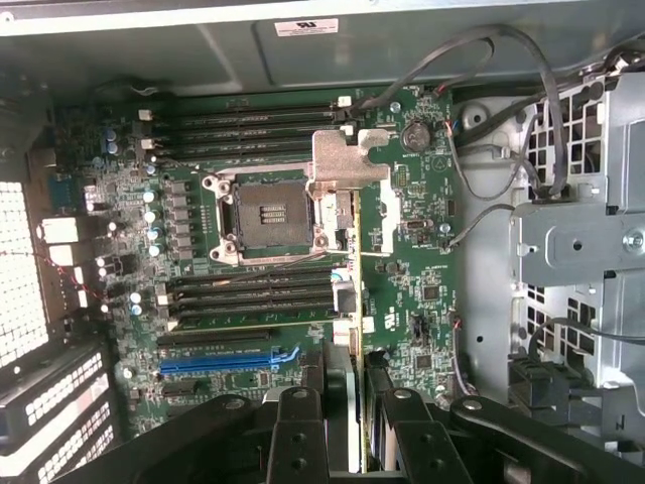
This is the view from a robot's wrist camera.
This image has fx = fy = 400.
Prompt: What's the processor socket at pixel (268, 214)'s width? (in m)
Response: ~0.058 meters

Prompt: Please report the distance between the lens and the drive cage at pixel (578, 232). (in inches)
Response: ~9.3 inches

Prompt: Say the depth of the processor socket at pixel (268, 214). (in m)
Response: ~0.307 meters

